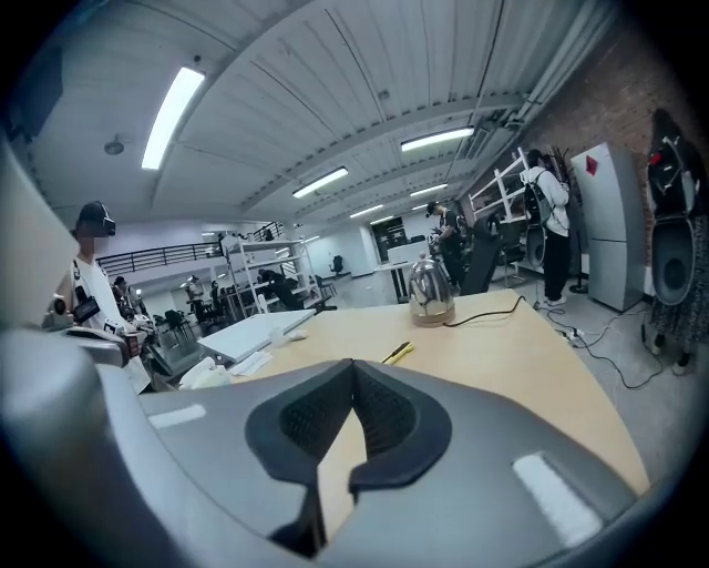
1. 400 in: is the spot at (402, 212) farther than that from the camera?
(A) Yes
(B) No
(B) No
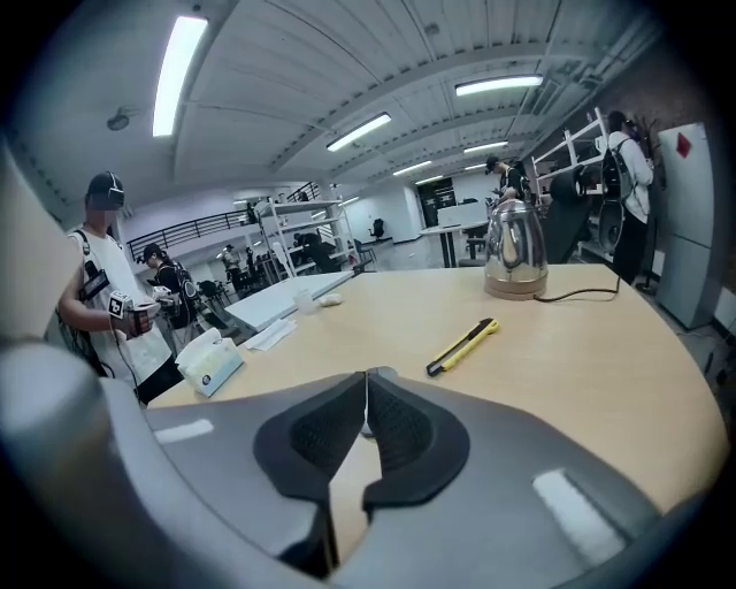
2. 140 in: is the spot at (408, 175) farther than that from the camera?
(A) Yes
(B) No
(A) Yes
